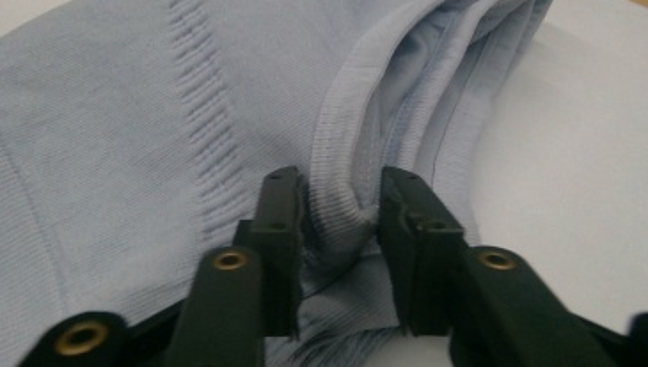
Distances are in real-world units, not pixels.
* **distance from the point at column 228, row 265 to the point at column 462, row 160:** 0.122 metres.
* **farther from viewpoint the point at column 288, row 169 vs the point at column 581, row 187:** The point at column 581, row 187.
* **distance between the point at column 68, row 233 and the point at column 581, row 187:** 0.195 metres.
* **farther from viewpoint the point at column 68, row 233 vs the point at column 228, row 265:** The point at column 68, row 233.
* **lens-to-point at column 506, row 38 distance:** 0.192 metres.
* **sensor-to-point at column 592, row 55 distance:** 0.227 metres.
* **dist the point at column 506, row 38 to the point at column 288, row 169:** 0.145 metres.
